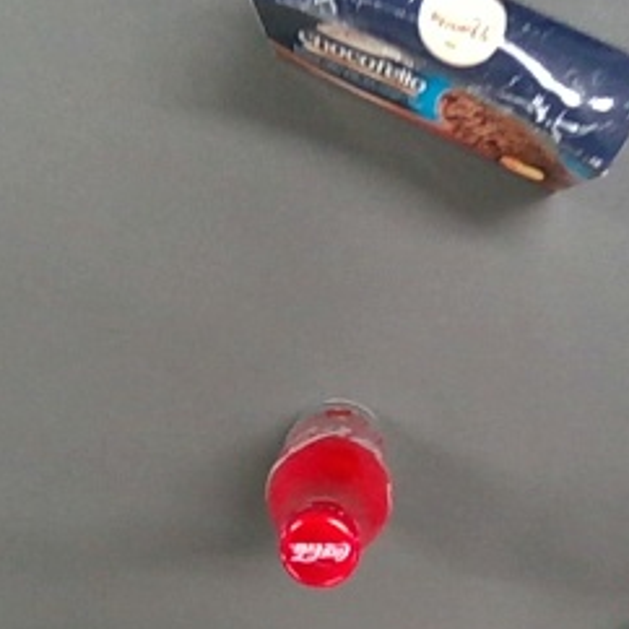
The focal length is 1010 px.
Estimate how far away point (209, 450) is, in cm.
52.4
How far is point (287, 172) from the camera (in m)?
0.496
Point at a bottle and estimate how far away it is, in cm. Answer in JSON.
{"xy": [331, 484], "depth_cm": 36.8}
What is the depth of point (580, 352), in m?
0.508
